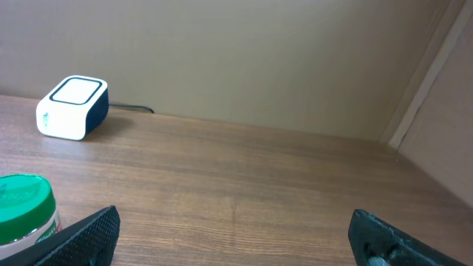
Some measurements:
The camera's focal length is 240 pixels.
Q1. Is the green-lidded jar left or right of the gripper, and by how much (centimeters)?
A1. 17.5 cm to the left

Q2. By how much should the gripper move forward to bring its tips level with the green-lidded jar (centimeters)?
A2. 8.0 cm

